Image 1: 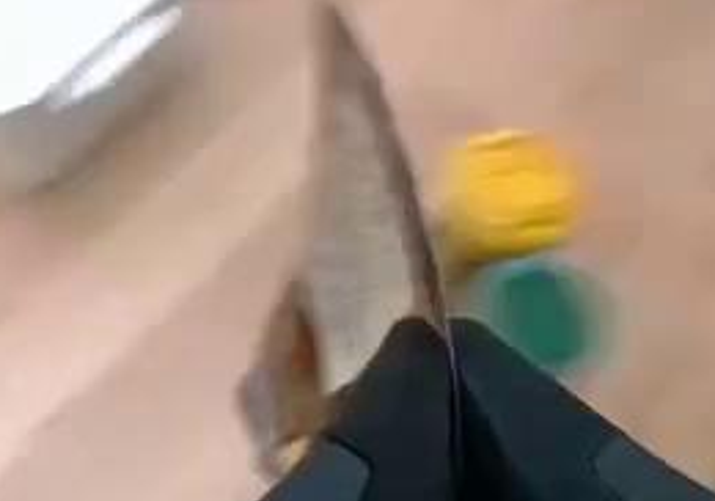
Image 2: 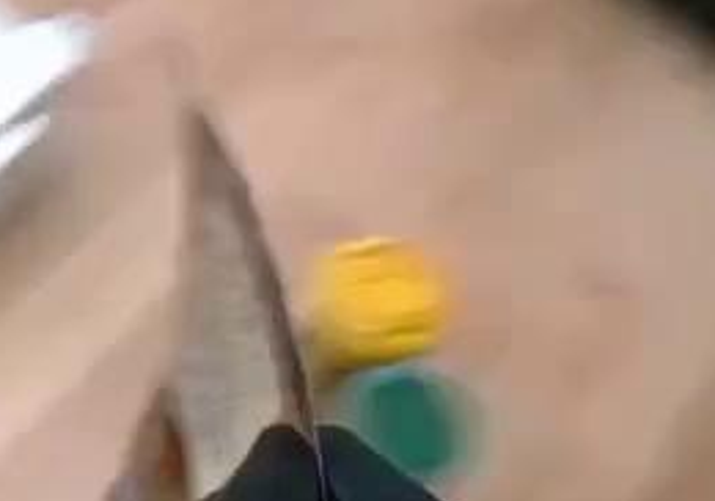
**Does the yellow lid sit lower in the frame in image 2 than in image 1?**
Yes.

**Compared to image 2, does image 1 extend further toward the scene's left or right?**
Left.

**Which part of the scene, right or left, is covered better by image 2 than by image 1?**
Right.

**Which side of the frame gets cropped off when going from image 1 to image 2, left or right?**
Left.

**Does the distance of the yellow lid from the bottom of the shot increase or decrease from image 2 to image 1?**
Increase.

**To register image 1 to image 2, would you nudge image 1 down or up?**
Down.

